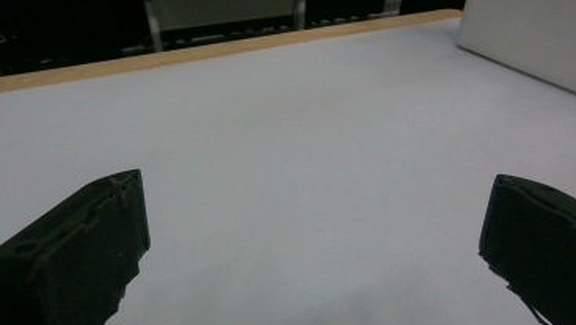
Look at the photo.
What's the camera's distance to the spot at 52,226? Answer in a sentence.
From the look of it, the spot at 52,226 is 62mm from the camera.
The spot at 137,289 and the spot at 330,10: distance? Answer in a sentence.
The 3D distance between the spot at 137,289 and the spot at 330,10 comes to 2562mm.
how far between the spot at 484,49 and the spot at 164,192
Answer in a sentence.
The estimated distance from the spot at 164,192 to the spot at 484,49 is 413mm.
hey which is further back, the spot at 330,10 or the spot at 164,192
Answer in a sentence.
Between the spot at 330,10 and the spot at 164,192, the greater distance from the camera belongs to the spot at 330,10.
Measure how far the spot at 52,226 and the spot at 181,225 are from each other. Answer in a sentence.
Taking depth into account, the spot at 52,226 and the spot at 181,225 are 149mm apart.
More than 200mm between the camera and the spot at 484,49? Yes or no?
Yes.
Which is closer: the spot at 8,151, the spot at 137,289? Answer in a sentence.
Of the spot at 8,151 and the spot at 137,289, the camera is closer to the spot at 137,289.
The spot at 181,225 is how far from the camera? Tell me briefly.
The spot at 181,225 sits 207mm from the camera.
